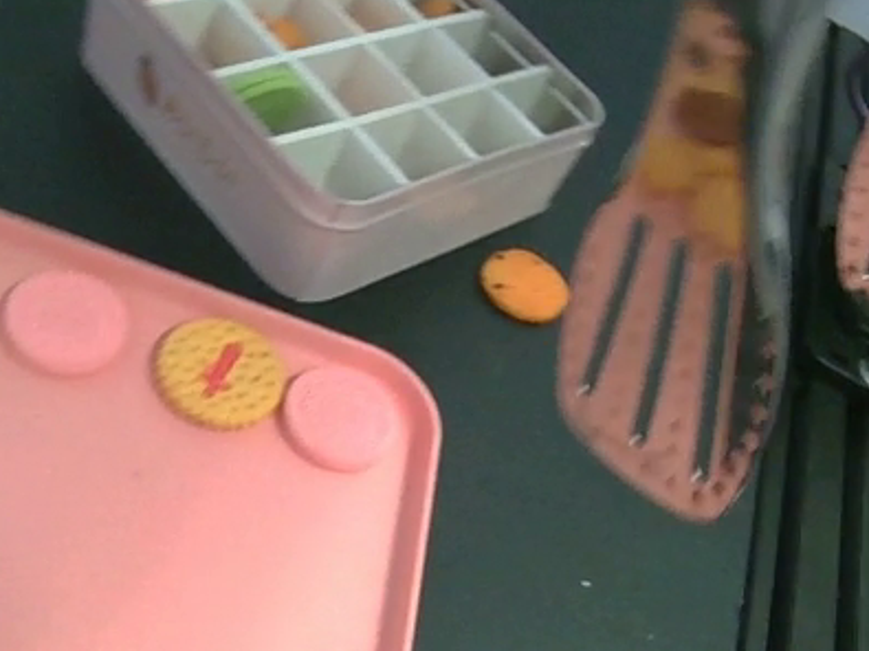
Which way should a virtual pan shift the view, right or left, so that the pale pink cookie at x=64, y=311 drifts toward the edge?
Right.

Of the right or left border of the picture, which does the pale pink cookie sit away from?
Right.

